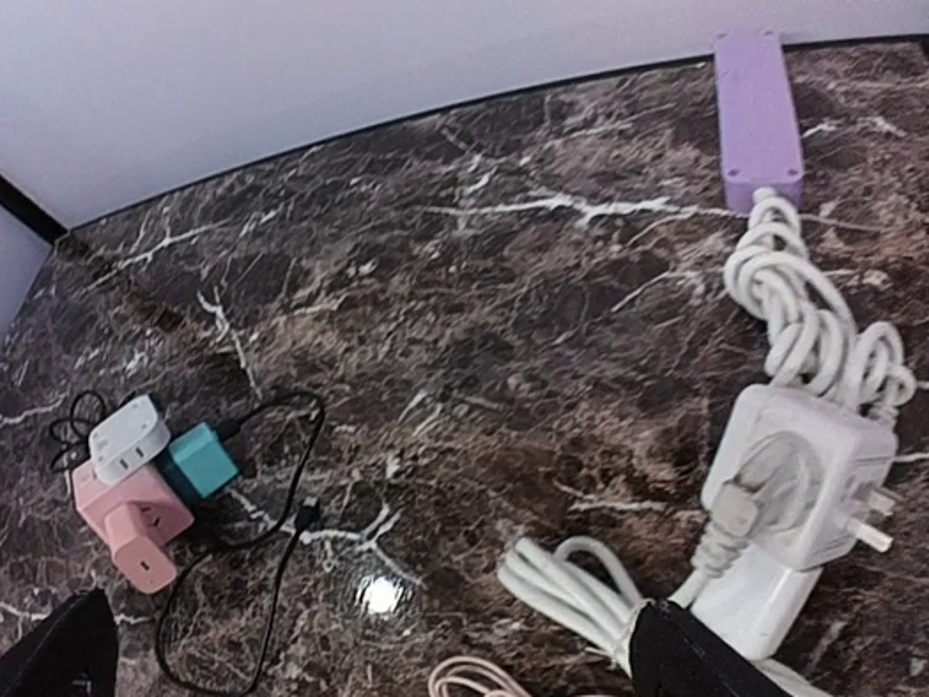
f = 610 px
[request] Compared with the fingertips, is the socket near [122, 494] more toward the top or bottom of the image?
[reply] Top.
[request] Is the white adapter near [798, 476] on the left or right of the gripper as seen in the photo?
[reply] Right.
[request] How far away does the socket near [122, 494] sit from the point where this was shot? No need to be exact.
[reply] 35 centimetres.
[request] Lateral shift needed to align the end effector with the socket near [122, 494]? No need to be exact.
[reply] Left 17 centimetres.
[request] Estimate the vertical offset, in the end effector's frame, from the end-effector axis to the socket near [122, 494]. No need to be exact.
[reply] Down 16 centimetres.
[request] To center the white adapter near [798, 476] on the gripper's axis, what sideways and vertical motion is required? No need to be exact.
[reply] Right 14 centimetres / down 3 centimetres.
